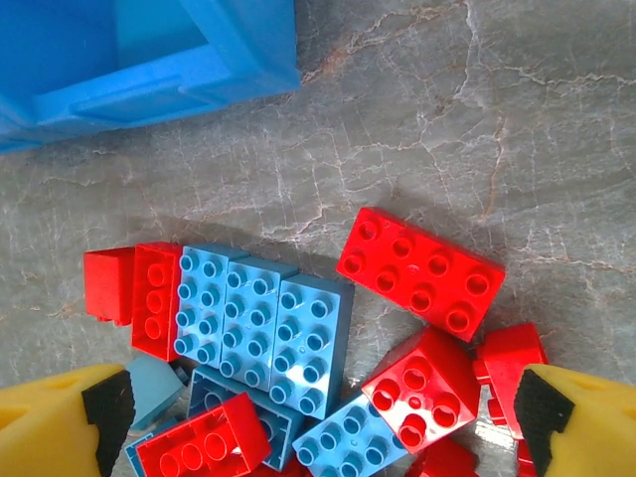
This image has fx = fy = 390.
- the longer red brick seen at (422, 271) z-depth: 15.9 cm
- farther one between the red two-by-two brick seen at (422, 389) and pixel (200, 292): pixel (200, 292)
- distance camera to pixel (269, 194): 21.0 cm
- pixel (566, 226) depth (from camera): 15.3 cm
- pixel (357, 114) camera depth: 18.6 cm
- the red two-by-two brick seen at (422, 389)–the longer red brick seen at (422, 271) distance: 4.5 cm
